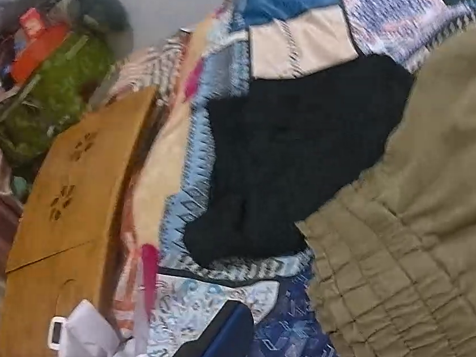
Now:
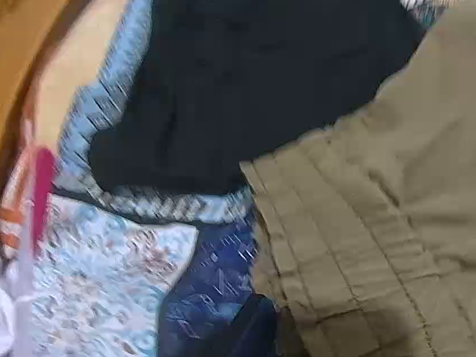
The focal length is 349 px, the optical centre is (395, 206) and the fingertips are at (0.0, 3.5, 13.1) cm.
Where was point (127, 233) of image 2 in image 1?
[223, 294]
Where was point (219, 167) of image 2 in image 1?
[287, 233]
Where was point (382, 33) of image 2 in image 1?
[391, 98]
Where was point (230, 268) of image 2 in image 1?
[298, 298]
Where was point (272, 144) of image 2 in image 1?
[319, 204]
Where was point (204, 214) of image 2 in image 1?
[282, 270]
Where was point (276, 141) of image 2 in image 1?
[321, 202]
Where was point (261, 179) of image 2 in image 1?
[310, 228]
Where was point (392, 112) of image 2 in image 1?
[401, 156]
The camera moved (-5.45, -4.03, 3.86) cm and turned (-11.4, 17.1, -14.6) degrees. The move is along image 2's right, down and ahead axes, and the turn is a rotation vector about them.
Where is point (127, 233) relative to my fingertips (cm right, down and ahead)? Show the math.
Same point in image 1: (223, 294)
Lens distortion: large, but it mostly cancels out here
Corrected for the turn = (223, 294) rotated by (11.4, -17.1, 14.6) degrees = (60, 164)
Parallax in y = 164 − 233 = -69 px
Pixels from centre = 164 − 206 = -42 px
Depth = (focal length × move down − pixels from centre × move ahead) ÷ parallax = (349 × (-4.03) − (-42) × 3.86) ÷ (-69) = (-1406.47 − (-162.12)) ÷ (-69) = -1244.35 ÷ (-69) = 18.0 cm
Right of the camera ≈ -17.8 cm
Down from the camera ≈ 1.8 cm
Offset = (right, down, depth) − fingertips = (-17.8, 1.8, 18.0) − (0.0, 3.5, 13.1) = (-17.8, -1.7, 4.9) cm
Between the fingers? no
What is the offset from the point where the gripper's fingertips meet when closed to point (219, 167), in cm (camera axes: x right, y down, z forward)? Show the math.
Same point in image 1: (287, 233)
Lens distortion: too large to triangulate
Estimated depth ≈ 20.2 cm
Right of the camera ≈ -11.3 cm
Down from the camera ≈ -2.5 cm
Offset = (right, down, depth) − fingertips = (-11.3, -2.5, 20.2) − (0.0, 3.5, 13.1) = (-11.3, -6.0, 7.1) cm
Between the fingers? no
